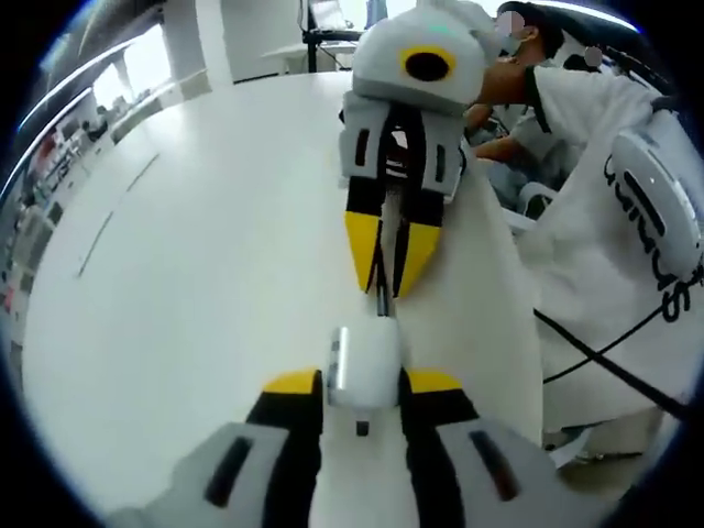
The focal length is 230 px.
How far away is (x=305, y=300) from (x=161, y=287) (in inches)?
5.69

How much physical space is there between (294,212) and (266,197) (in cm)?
4.0

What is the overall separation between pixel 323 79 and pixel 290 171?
440mm

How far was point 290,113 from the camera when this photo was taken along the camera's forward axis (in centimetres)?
32.7

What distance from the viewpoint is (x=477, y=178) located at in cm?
23.7

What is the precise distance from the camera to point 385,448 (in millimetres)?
106

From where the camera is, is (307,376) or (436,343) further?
(436,343)

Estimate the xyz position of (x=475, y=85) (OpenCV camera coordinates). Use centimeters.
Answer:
(6.7, -9.9, 8.9)

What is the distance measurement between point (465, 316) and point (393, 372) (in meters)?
0.083

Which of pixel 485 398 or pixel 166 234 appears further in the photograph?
pixel 166 234

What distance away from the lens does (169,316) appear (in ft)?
0.472

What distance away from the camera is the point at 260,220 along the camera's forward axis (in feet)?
0.643

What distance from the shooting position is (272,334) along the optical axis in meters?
0.143

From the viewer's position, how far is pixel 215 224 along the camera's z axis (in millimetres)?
194

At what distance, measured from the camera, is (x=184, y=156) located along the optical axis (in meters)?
0.276

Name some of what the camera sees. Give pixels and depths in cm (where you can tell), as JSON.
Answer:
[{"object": "white pack", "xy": [661, 209]}, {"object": "person", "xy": [594, 121]}, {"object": "white table", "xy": [198, 286], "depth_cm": 16.0}, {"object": "white charger", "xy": [363, 369], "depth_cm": 9.7}, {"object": "thin black cable", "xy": [382, 287]}]

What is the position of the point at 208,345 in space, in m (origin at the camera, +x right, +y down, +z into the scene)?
(-0.107, 0.061, 0.135)

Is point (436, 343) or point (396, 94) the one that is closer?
point (396, 94)
